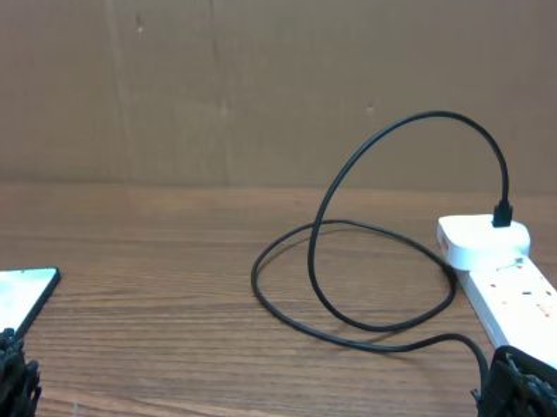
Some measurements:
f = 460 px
Q1. I want to know how far pixel (358,224) is from the camera. In centimeters, please. Format: JSON
A1. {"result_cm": 52.9}

Q2. Please compute the straight-line distance between pixel (521,309) and pixel (195,383). In centimeters, please. Format: JSON
A2. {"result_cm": 24.9}

Q3. Tell me the distance between pixel (511,173) and pixel (143,365). In centimeters, please. Format: JSON
A3. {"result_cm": 49.2}

Q4. Which is farther out, pixel (65,126) or pixel (195,383)? Format: JSON
A4. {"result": "pixel (65,126)"}

Q5. Range to pixel (521,309) in centimeters? Format: JSON
A5. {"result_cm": 35.0}

Q6. In this picture, how far from the camera is pixel (437,392) in centimeters? Format: JSON
A6. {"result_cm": 31.6}

Q7. What's the depth to pixel (143,365) in centimeters? Format: JSON
A7. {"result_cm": 34.7}

Q8. Quick one: depth of pixel (511,173) in centimeters? Format: JSON
A8. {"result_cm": 58.6}

